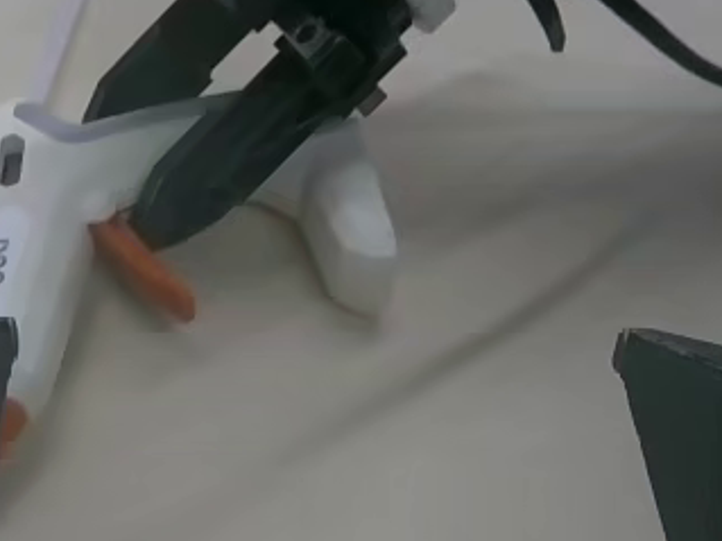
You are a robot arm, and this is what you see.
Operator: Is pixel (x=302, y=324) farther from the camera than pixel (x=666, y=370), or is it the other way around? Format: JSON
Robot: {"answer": "pixel (x=302, y=324)"}
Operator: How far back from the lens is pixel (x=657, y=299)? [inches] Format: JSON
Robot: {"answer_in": 10.4}
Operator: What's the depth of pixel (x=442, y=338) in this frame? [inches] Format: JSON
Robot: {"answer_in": 9.8}
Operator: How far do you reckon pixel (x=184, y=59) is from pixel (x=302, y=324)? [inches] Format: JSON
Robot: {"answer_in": 3.2}
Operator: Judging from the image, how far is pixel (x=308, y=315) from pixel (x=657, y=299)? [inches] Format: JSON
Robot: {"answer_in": 3.9}
